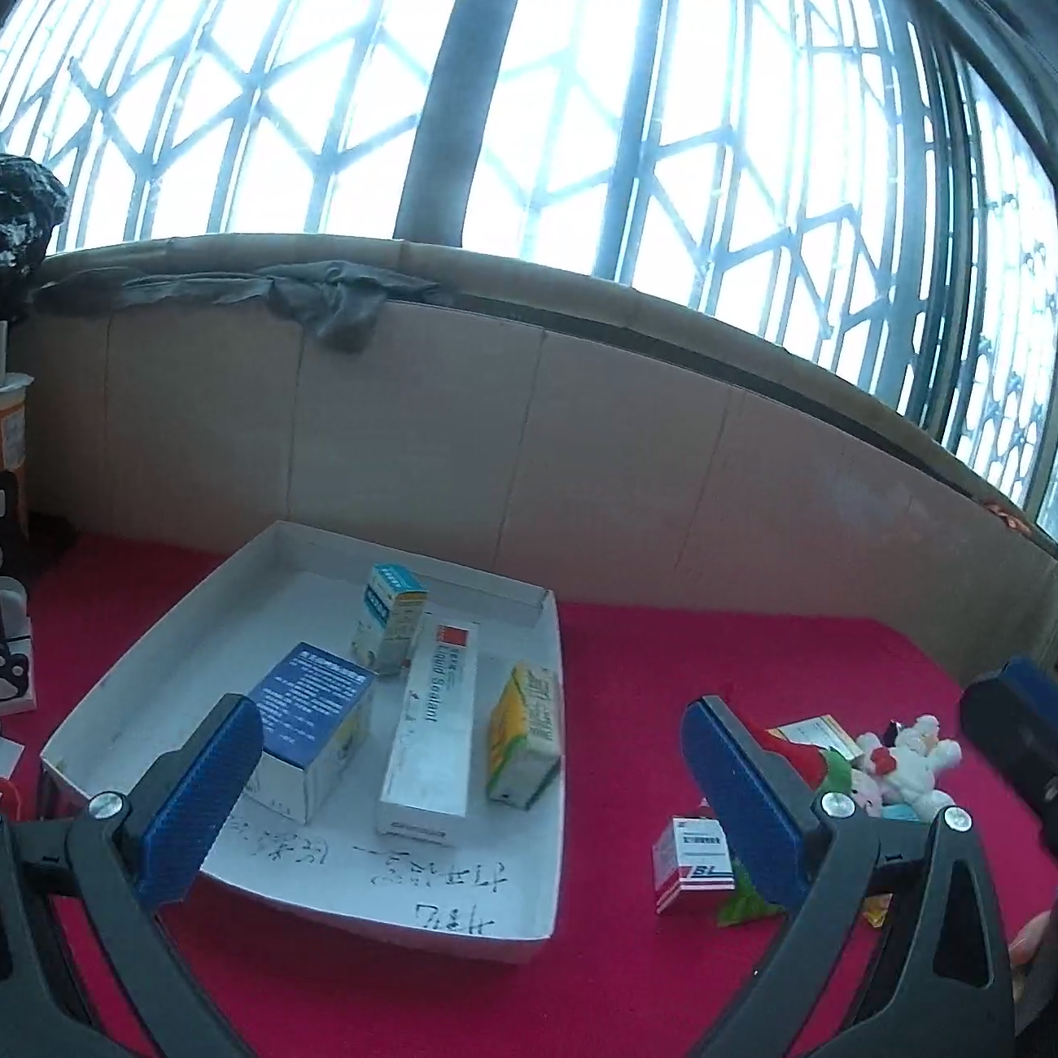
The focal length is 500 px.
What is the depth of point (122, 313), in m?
0.33
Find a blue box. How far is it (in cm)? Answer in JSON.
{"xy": [316, 701], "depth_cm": 23.8}
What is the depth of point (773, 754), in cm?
7.8
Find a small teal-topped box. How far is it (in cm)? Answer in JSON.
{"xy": [393, 619], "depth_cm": 31.5}
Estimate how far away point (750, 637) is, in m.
0.49
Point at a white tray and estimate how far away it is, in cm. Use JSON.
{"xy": [153, 644], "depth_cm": 26.3}
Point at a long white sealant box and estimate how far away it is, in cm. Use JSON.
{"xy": [434, 733], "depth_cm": 26.6}
